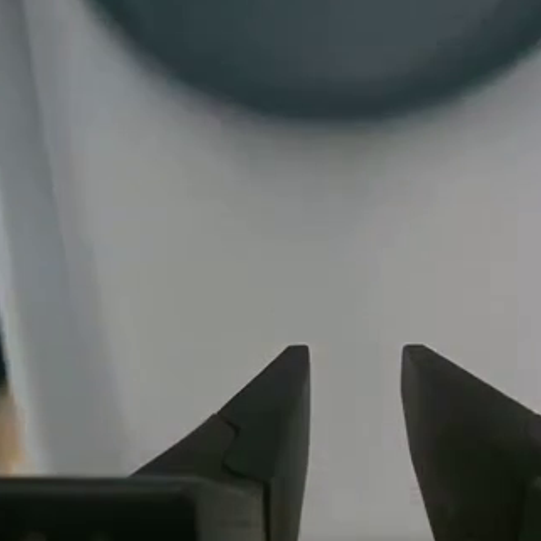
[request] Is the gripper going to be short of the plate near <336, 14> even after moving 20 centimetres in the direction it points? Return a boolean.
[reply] false
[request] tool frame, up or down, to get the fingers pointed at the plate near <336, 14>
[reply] up
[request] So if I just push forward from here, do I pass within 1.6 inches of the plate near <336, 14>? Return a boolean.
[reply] false
